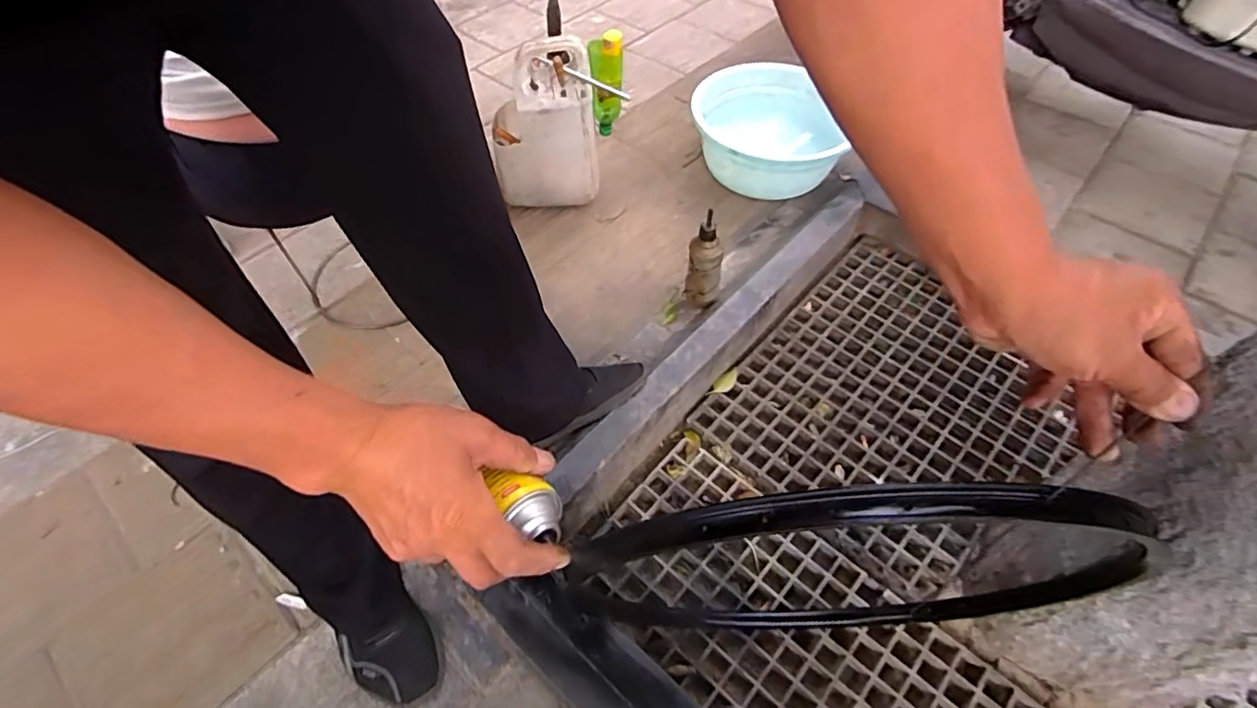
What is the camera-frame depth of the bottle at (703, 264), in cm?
106.6
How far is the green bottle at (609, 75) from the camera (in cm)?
114.6
